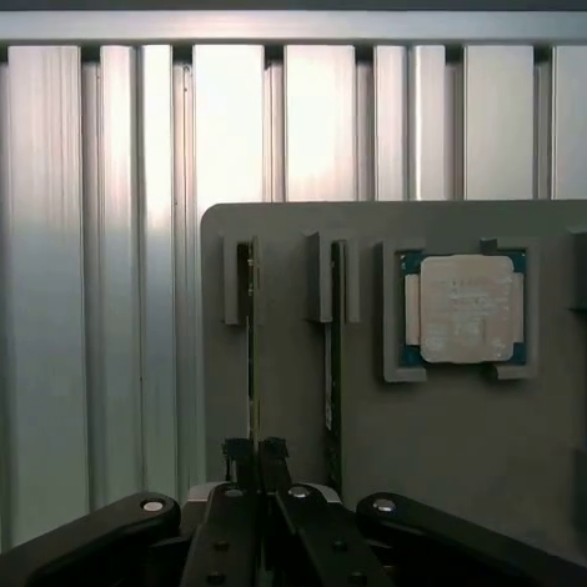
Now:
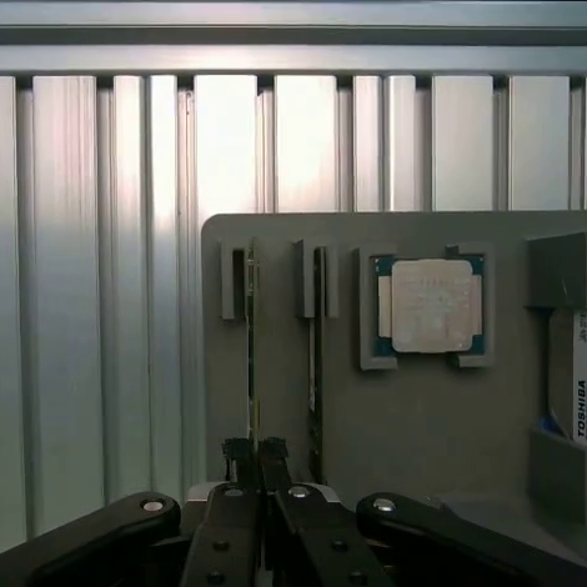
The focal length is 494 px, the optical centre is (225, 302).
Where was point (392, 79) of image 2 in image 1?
[419, 49]
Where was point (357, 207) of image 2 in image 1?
[379, 196]
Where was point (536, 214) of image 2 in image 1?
[583, 203]
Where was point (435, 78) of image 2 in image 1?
[468, 48]
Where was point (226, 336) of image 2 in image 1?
[230, 342]
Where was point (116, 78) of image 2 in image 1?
[104, 48]
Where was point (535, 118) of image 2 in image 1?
[582, 93]
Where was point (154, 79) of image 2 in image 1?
[146, 49]
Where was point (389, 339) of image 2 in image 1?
[417, 346]
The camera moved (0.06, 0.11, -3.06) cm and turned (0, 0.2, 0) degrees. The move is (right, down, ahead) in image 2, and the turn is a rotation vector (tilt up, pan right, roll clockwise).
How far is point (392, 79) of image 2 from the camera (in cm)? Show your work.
Same point in image 1: (419, 49)
Lens distortion: small
Without the rotation = (419, 49) rotated by (0, -0.2, 0) degrees = (417, 49)
Shift in y = 49 − 79 = -30 px
Pixels from centre = 49 − 302 = -253 px
Depth = (focal length × move down − pixels from centre × move ahead) / shift = (494 × 0.11 − (-253) × (-3.06)) / (-30) = (54.34 − 774.18) / (-30) = -719.84 / (-30) = 24.0 cm
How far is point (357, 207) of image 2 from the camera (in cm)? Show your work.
Same point in image 1: (379, 196)
Lens distortion: small
Without the rotation = (379, 196) rotated by (0, -0.2, 0) degrees = (377, 196)
Shift in x = 377 − 357 = 20 px
Pixels from centre = 377 − 225 = 152 px
Depth = (focal length × move right − pixels from centre × move ahead) / shift = (494 × 0.06 − 152 × (-3.06)) / 20 = (29.64 − (-465.12)) / 20 = 494.76 / 20 = 24.7 cm
